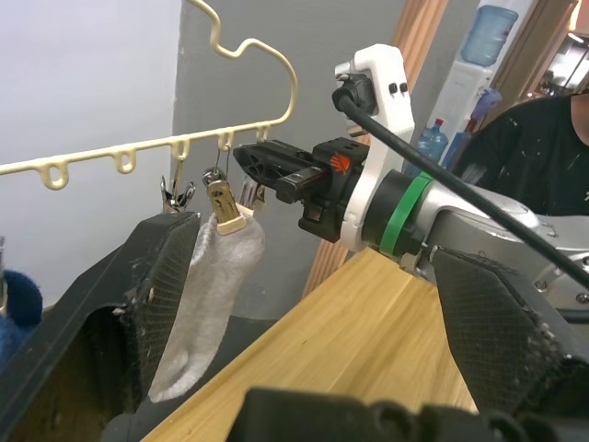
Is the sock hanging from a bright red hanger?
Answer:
No, the hanger is pale yellow.
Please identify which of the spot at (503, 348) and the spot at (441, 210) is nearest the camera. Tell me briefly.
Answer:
That would be the spot at (503, 348).
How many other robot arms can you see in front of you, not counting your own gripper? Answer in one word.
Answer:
One
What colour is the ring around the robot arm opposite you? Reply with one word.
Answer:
Green
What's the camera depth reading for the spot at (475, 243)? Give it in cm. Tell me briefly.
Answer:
I'd say 18.4 cm.
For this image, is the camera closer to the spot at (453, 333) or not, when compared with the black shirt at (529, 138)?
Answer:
yep
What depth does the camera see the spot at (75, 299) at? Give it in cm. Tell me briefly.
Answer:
6.1 cm from the camera.
